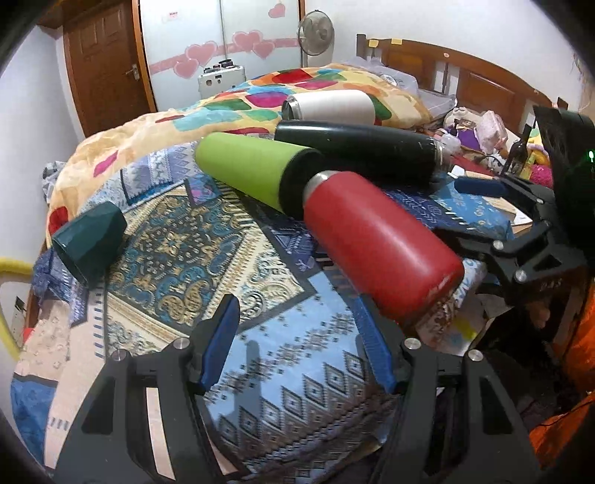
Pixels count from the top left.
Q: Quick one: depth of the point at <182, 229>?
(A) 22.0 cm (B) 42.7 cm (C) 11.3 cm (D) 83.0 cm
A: A
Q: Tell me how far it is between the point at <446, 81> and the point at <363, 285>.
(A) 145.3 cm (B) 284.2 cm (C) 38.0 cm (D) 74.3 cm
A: A
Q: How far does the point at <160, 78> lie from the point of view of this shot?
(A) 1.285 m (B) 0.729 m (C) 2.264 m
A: A
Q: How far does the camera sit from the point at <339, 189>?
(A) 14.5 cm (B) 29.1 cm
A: A
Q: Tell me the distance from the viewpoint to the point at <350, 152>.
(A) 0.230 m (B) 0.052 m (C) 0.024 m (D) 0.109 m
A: A
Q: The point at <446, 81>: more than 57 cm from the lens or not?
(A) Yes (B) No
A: A
